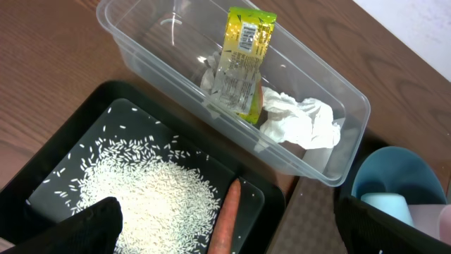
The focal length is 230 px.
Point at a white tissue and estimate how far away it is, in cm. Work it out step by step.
Location: (298, 124)
Opposite edges: (268, 114), (339, 131)
Apparent size = sqrt((339 - 268)**2 + (131 - 114)**2) = 73 px
Physical size ~ 9.7 cm
Distance from the camera = focal length * physical size / apparent size = 230 * 9.7 / 73 = 30.6 cm
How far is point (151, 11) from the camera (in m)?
0.315
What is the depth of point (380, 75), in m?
0.453
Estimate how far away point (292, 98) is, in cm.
33.2
